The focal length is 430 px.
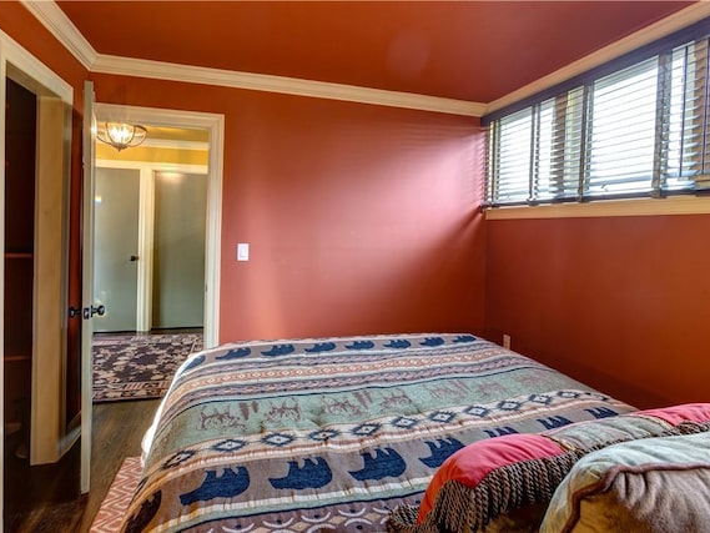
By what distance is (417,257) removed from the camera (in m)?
3.34

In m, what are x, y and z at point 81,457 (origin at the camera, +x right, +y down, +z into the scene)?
(-1.38, 0.96, 2.10)

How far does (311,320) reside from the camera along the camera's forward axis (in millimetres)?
3100

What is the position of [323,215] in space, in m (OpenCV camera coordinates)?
(-0.23, -0.37, 3.08)

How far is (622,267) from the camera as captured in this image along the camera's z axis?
7.72 feet

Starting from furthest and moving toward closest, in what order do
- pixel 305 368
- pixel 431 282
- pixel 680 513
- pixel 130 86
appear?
pixel 431 282 > pixel 130 86 > pixel 305 368 > pixel 680 513

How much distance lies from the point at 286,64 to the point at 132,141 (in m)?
2.31

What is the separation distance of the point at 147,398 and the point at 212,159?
1.95 meters

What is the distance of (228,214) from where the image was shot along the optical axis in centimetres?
288

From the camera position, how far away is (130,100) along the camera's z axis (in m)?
2.66

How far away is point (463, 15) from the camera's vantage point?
2.06 m

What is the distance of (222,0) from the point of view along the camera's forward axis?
1.96 m

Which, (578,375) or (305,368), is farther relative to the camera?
(578,375)

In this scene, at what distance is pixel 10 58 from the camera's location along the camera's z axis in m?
1.71

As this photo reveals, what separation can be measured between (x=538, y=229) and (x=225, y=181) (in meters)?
2.15

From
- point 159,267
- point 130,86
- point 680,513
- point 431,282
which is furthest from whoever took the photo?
point 159,267

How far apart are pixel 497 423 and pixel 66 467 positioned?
243 centimetres

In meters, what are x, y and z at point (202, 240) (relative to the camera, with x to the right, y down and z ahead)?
(-2.06, -0.35, 5.69)

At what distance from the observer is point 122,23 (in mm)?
2150

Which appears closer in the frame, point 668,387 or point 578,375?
point 668,387

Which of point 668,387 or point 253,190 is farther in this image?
point 253,190

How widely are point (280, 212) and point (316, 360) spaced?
1323 millimetres

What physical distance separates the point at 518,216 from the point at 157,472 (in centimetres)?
280
